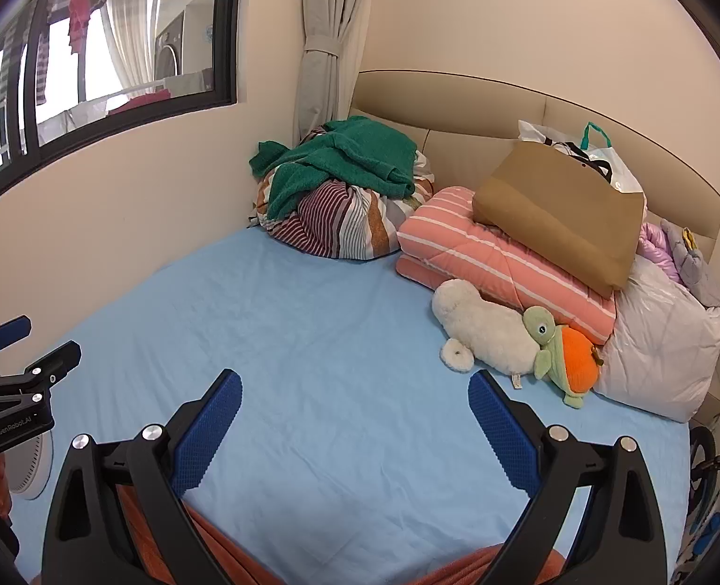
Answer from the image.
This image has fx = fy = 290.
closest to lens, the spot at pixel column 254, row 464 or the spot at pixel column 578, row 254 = spot at pixel column 254, row 464
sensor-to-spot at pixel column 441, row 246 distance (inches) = 26.2
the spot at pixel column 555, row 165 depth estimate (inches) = 22.8
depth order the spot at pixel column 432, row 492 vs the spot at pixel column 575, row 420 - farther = spot at pixel column 575, row 420
